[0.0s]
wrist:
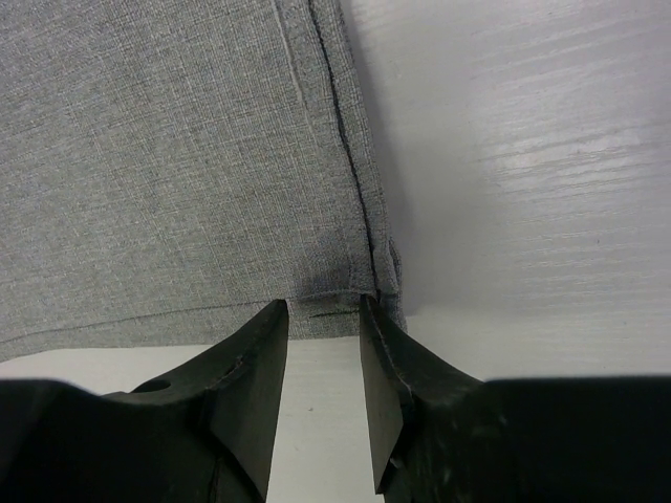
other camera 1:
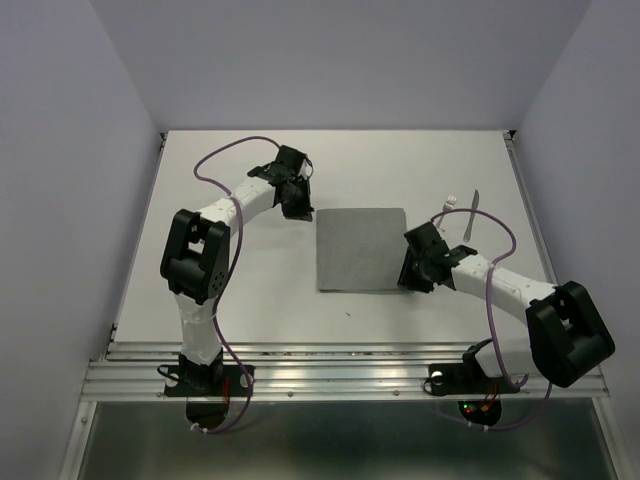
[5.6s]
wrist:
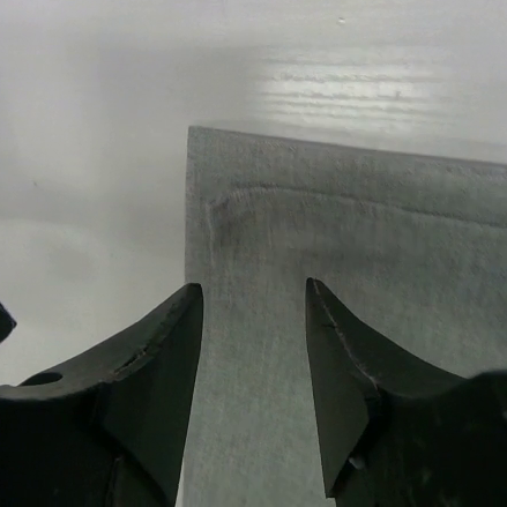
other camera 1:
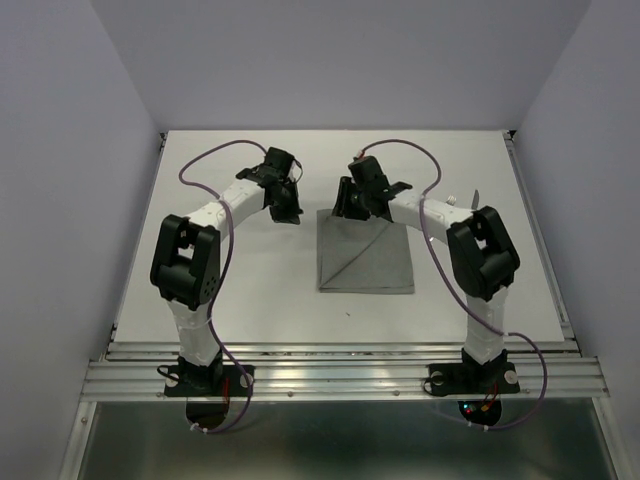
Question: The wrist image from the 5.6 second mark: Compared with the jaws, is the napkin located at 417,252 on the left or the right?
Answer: Right.

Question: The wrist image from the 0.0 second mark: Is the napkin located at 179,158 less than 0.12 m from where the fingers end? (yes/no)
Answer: Yes.

